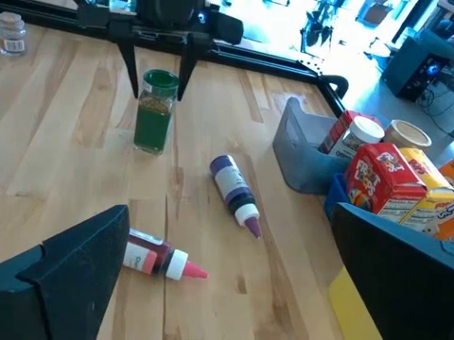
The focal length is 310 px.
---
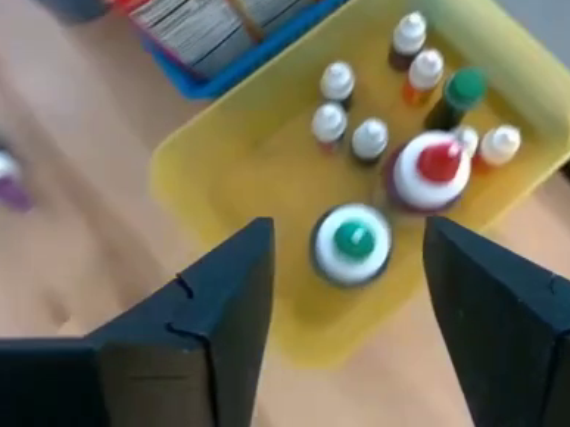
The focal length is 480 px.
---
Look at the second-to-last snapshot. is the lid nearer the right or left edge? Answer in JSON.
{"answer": "right"}
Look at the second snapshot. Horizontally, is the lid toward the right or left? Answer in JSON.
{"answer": "right"}
